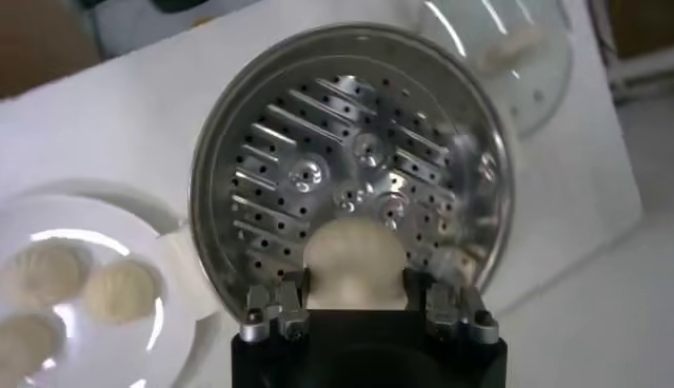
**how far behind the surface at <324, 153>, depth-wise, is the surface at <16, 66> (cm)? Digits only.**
65.8

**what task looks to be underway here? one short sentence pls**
The gripper seems to be moving buns between the plate and the steamer.

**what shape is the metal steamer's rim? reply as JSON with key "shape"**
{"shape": "round"}

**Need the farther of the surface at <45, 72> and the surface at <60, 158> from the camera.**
surface at <45, 72>

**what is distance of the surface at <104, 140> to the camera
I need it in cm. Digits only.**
44.2

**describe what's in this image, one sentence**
A wrist or gripper camera view of a two-jawed gripper holding a pale bun over a round metal steamer with a perforated base, with more buns on a white plate at left and a glass lid at upper right, all on a white table.

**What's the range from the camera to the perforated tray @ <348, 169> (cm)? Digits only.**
36.9

